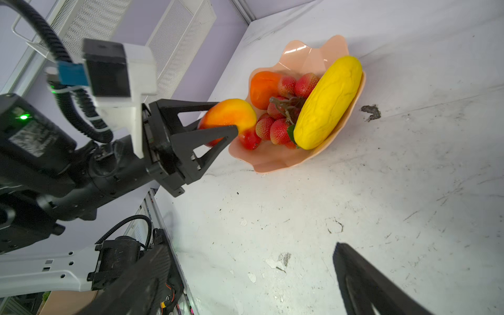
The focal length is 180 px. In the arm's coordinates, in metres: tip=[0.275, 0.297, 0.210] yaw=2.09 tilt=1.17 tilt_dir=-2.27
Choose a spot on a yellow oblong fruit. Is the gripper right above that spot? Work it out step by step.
Yellow oblong fruit: pixel (331, 96)
Spot straight below the gripper: (344, 264)
Gap right in the image ≈ 0.055 m (measured in the arm's xy plane; from this camera angle, the point appears left of the landing spot)
Gap up in the image ≈ 0.160 m
Image right, in the arm's axes = (cos(yaw), sin(yaw)) = (cos(2.09), sin(2.09)) = (-0.496, 0.868)
Image up, in the arm's axes = (-sin(yaw), cos(yaw)) = (-0.868, -0.496)
Move = gap right · image right + gap up · image up = 0.055 · (-0.496, 0.868) + 0.160 · (-0.868, -0.496) = (-0.166, -0.032) m
New position = tip + move = (0.275, 0.297) + (-0.166, -0.032) = (0.109, 0.265) m
Distance to move = √((-0.166)² + (-0.032)²) = 0.169 m
Lined up (within 0.02 m)? 0.169 ≥ 0.02, so no
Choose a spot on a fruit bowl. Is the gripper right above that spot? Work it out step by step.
Fruit bowl: pixel (302, 59)
Spot straight below the gripper: (344, 264)
Gap right in the image ≈ 0.027 m (measured in the arm's xy plane; from this camera angle, the point appears left of the landing spot)
Gap up in the image ≈ 0.321 m
Image right, in the arm's axes = (cos(yaw), sin(yaw)) = (cos(2.09), sin(2.09)) = (-0.496, 0.868)
Image up, in the arm's axes = (-sin(yaw), cos(yaw)) = (-0.868, -0.496)
Move = gap right · image right + gap up · image up = 0.027 · (-0.496, 0.868) + 0.321 · (-0.868, -0.496) = (-0.292, -0.136) m
New position = tip + move = (0.275, 0.297) + (-0.292, -0.136) = (-0.017, 0.161) m
Distance to move = √((-0.292)² + (-0.136)²) = 0.322 m
Lined up (within 0.02 m)? 0.322 ≥ 0.02, so no
